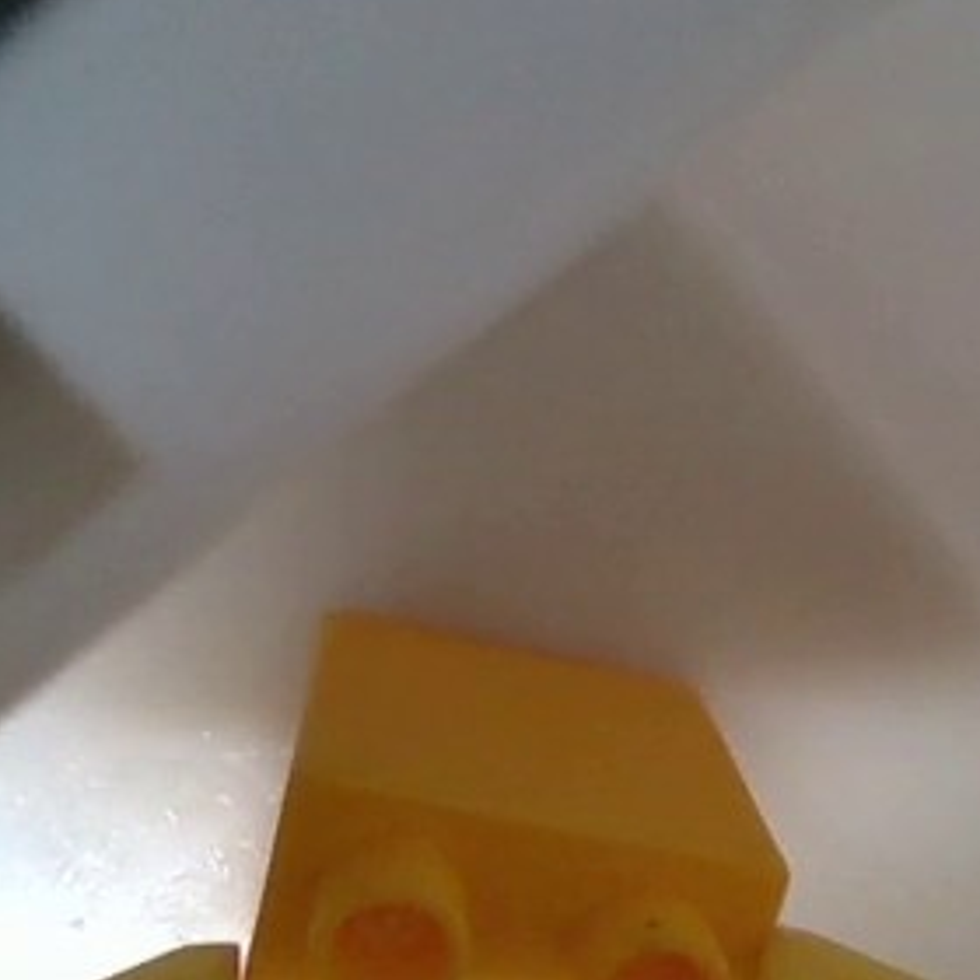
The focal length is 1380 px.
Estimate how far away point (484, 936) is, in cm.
8.4
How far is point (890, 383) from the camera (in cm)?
10.7
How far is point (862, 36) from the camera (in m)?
0.101
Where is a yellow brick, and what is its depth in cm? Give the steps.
Location: (526, 880)
Edges: (282, 823), (768, 929)
Size in the image = √((768 − 282)² + (929 − 823)²) = 497 px
Real size ≈ 3.1 cm
Depth = focal length × real size / size in the image = 1380 × 3.1 / 497 = 8.6 cm
